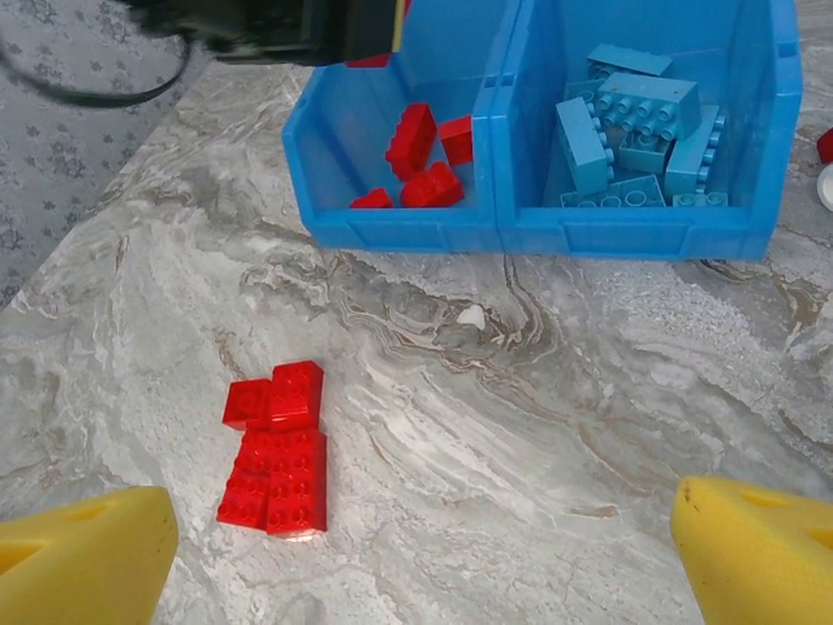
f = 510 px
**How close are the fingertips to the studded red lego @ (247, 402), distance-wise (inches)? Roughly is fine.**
The studded red lego @ (247, 402) is 12 inches away.

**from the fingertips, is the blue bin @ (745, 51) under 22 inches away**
Yes

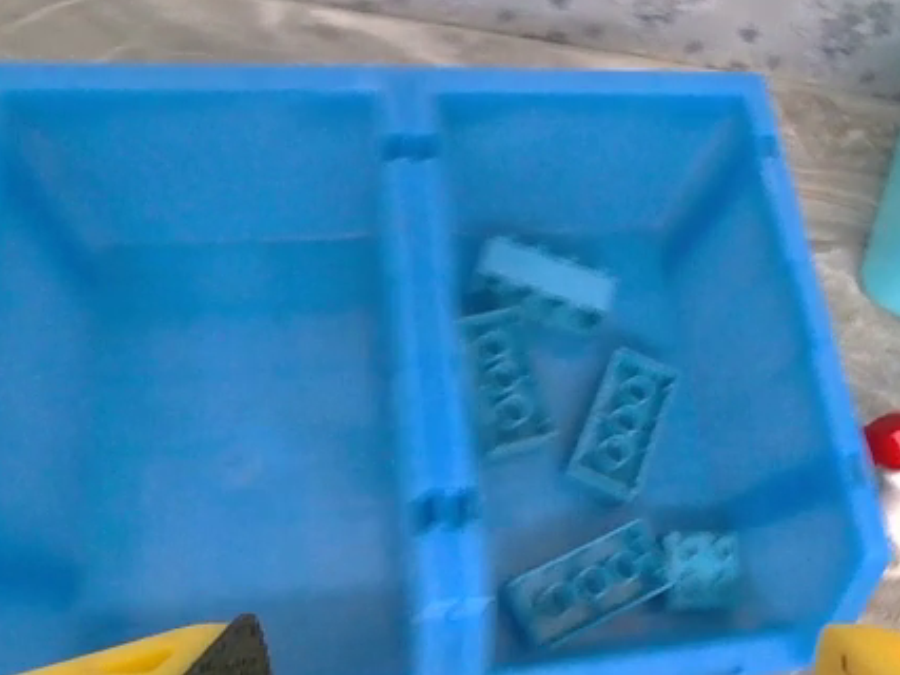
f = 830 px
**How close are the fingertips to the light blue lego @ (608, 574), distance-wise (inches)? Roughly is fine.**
The light blue lego @ (608, 574) is 11 inches away.

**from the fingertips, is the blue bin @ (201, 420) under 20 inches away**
Yes

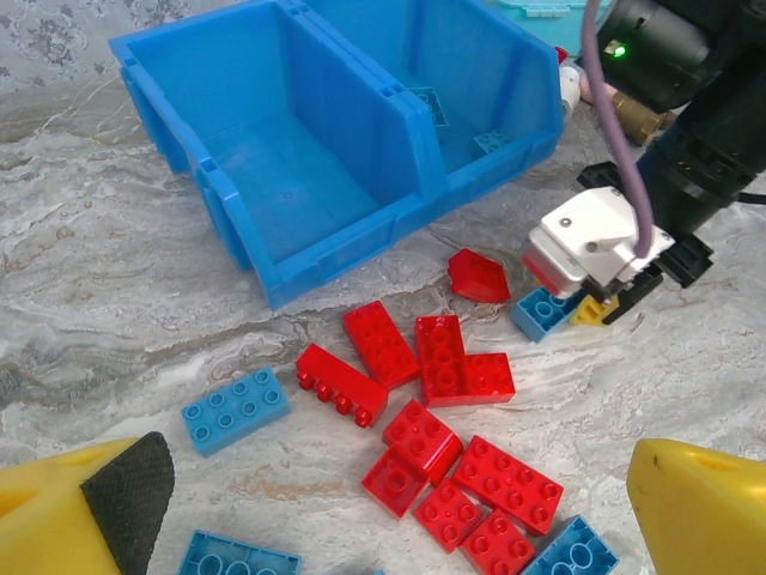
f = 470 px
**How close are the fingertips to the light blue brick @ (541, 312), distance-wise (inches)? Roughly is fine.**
The light blue brick @ (541, 312) is 12 inches away.

